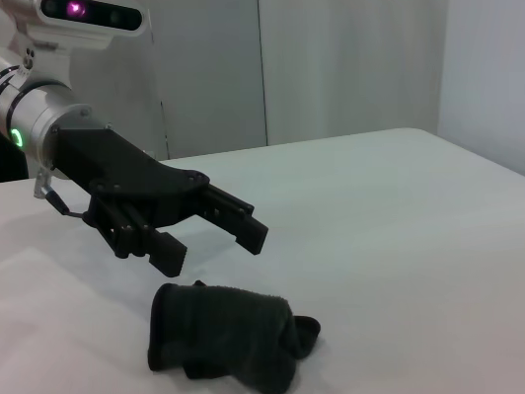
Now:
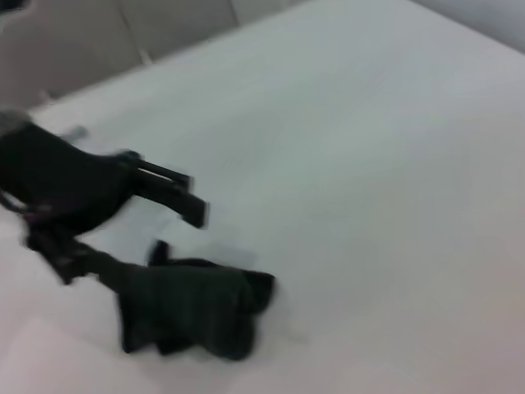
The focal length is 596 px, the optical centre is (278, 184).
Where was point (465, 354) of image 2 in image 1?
out of view
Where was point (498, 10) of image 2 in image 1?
out of view
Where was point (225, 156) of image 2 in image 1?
[272, 228]
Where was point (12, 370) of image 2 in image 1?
[16, 371]
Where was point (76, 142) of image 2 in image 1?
hidden
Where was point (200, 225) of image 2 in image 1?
[256, 252]
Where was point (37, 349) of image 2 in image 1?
[47, 355]
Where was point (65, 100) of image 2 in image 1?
hidden
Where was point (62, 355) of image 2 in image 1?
[75, 365]
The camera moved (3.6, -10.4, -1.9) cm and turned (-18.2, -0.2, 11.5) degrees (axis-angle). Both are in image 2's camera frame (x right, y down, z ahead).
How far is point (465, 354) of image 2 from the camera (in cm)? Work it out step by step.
Same point in image 1: out of view, so can't triangulate
Depth ≈ 35.4 cm
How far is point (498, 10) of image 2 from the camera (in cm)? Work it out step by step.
Same point in image 1: out of view, so can't triangulate
Depth ≈ 65.5 cm
